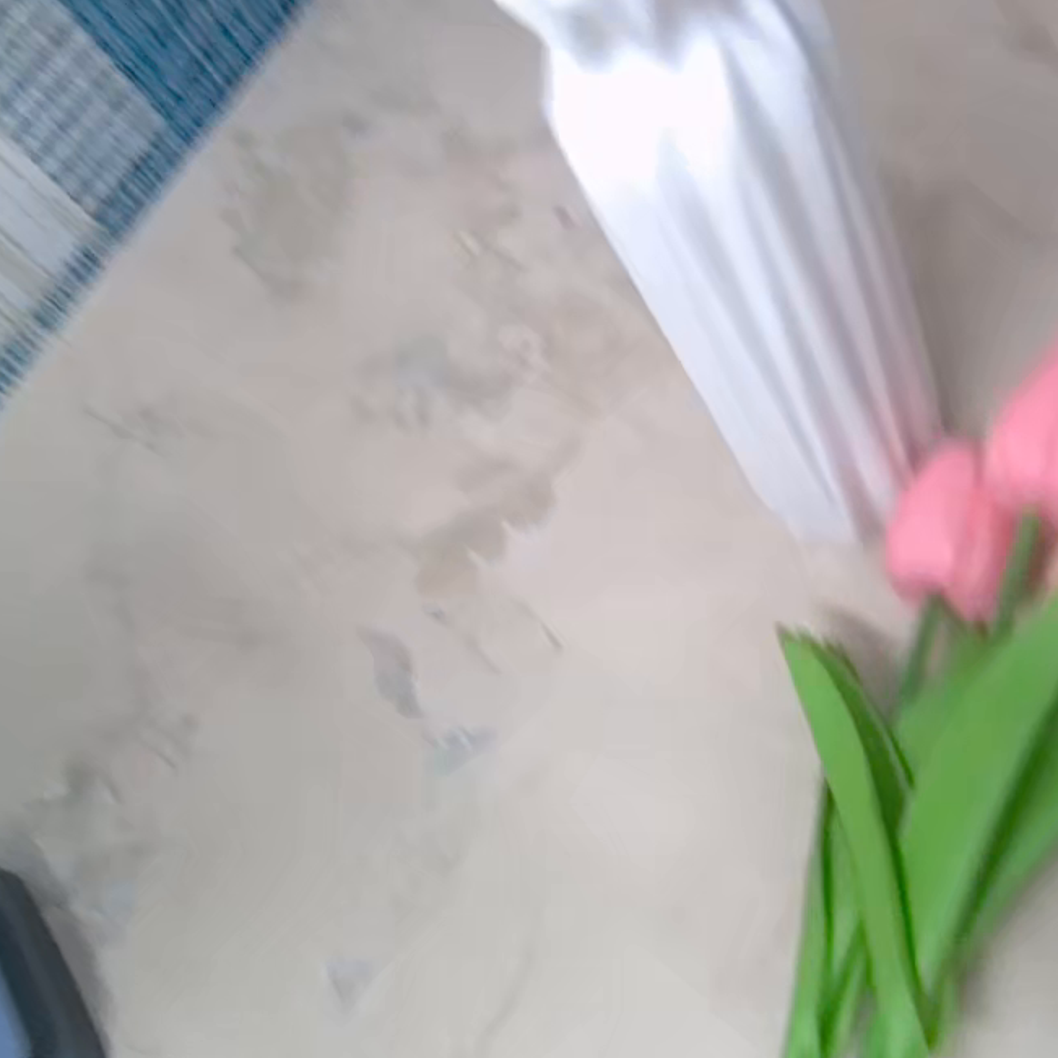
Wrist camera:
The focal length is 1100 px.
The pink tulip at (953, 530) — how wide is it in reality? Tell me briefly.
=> 3.0 centimeters
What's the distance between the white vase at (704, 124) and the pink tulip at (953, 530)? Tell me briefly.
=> approx 12.4 centimeters
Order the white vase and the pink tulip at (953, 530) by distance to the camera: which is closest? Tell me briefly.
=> The white vase.
